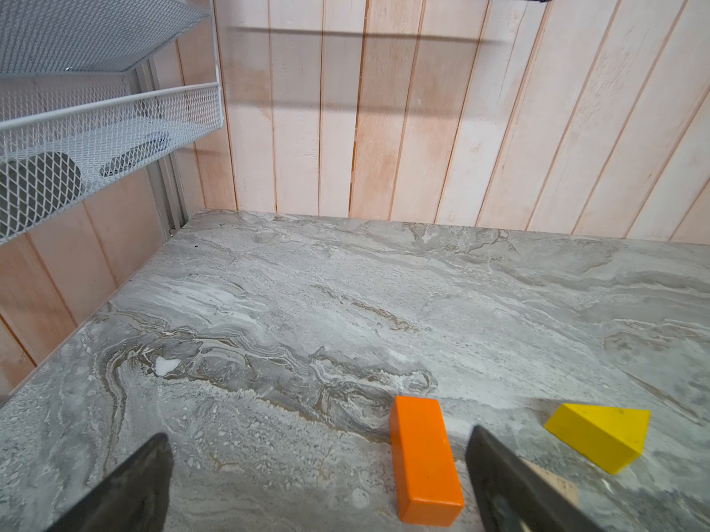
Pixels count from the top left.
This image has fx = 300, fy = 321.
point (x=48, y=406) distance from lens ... 18.9 cm.
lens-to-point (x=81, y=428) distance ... 18.2 cm.
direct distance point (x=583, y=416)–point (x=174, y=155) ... 52.3 cm.
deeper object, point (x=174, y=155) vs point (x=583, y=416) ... Point (x=174, y=155).
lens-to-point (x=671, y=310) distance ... 36.3 cm.
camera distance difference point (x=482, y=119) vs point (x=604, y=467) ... 21.7 cm.
